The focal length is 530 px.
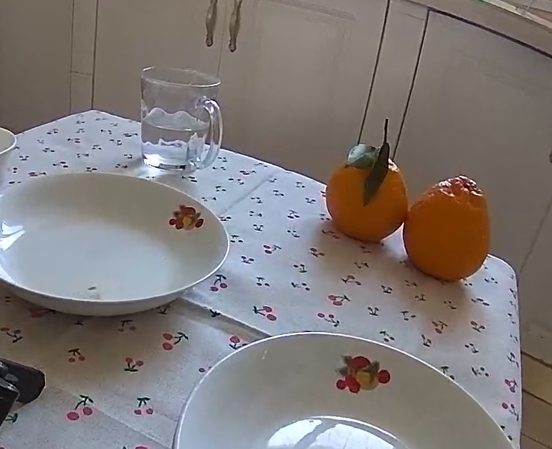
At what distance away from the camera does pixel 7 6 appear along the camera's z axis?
1.418m

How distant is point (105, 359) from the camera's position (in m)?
0.289

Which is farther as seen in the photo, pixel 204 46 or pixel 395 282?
pixel 204 46

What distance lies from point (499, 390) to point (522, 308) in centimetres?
97.6

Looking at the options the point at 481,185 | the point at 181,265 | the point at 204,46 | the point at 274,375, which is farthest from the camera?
the point at 204,46

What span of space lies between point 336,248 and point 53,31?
1293 millimetres

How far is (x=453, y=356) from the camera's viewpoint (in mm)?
379

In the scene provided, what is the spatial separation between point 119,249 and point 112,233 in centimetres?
2.8

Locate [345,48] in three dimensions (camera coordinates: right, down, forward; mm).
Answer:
(173, -403, 1175)

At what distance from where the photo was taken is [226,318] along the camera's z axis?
34.7 cm

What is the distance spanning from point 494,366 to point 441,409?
12.5 cm

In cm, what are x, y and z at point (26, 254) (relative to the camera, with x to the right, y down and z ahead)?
(-18.0, 1.8, 35.9)

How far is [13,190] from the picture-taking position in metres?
0.379

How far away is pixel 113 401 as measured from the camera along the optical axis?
0.261 metres

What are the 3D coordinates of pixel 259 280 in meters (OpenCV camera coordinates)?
(-0.013, 0.042, 0.399)

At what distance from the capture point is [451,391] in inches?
11.12

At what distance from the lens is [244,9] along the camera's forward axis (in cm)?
121.8

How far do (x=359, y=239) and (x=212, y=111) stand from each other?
0.591ft

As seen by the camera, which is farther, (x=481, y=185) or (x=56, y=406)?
(x=481, y=185)

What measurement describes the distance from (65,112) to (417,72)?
1003mm

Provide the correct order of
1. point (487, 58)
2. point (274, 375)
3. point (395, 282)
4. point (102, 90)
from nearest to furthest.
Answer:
point (274, 375), point (395, 282), point (487, 58), point (102, 90)

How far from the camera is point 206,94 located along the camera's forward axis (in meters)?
0.509
